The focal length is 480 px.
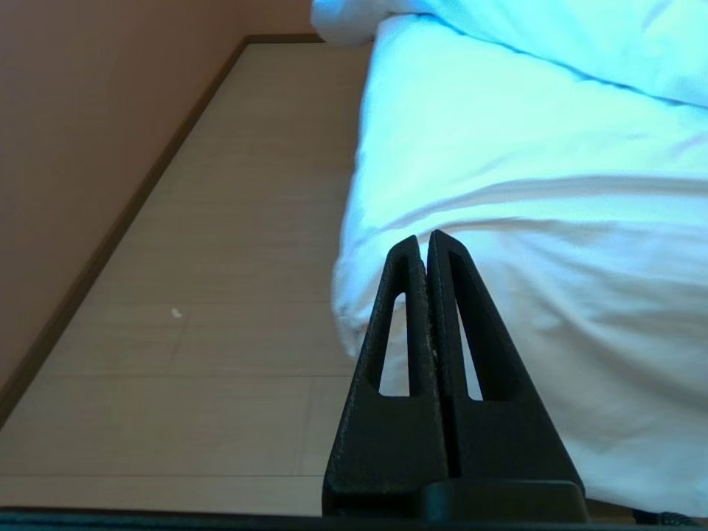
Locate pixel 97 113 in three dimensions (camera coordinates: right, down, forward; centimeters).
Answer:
(-62.4, -37.2, 121.0)

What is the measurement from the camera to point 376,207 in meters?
0.409

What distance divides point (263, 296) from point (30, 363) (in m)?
0.469

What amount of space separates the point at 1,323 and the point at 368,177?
32.86 inches

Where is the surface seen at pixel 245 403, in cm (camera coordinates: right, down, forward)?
(-19.9, 25.7, 90.2)

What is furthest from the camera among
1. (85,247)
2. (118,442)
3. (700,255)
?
(85,247)

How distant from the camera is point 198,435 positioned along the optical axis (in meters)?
0.863

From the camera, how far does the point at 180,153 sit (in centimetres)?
159.9

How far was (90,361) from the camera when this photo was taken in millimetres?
1000

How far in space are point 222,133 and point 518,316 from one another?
151.6 cm

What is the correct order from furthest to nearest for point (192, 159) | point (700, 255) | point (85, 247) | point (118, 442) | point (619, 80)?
1. point (192, 159)
2. point (85, 247)
3. point (118, 442)
4. point (619, 80)
5. point (700, 255)

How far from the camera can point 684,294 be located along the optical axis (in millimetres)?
343

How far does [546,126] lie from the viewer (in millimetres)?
440

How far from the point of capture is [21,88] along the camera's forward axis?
98.2 centimetres

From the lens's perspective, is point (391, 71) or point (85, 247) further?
point (85, 247)

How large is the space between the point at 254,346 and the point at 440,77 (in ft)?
2.170

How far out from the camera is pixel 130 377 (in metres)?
0.966

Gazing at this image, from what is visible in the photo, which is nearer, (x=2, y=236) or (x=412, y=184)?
(x=412, y=184)

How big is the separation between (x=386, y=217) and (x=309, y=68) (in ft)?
6.111

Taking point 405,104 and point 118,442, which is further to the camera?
point 118,442

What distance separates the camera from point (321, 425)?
85.9cm

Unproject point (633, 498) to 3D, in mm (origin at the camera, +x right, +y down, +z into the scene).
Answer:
(267, 223, 437)

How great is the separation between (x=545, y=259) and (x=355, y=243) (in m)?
0.153
